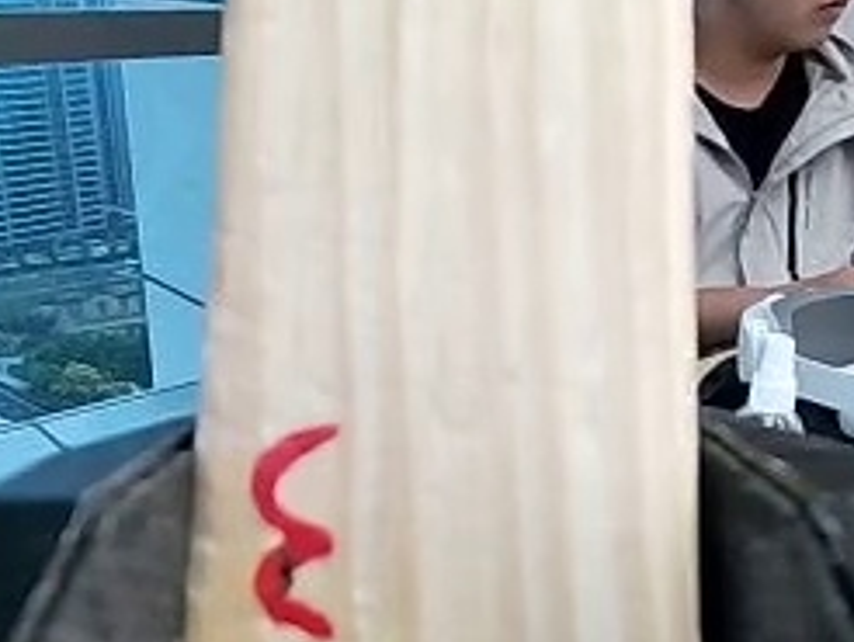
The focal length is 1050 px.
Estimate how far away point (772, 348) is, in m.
0.541
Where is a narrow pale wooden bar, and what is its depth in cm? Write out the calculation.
Location: (446, 494)
Opposite edges: (218, 300), (690, 315)
Span in the image = √((690 − 218)² + (315 − 300)²) = 472 px
Actual span ≈ 3.9 cm
Distance from the camera = focal length × actual span / span in the image = 1050 × 3.9 / 472 = 8.7 cm
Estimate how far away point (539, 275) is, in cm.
8.4
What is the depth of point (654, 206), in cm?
8.4
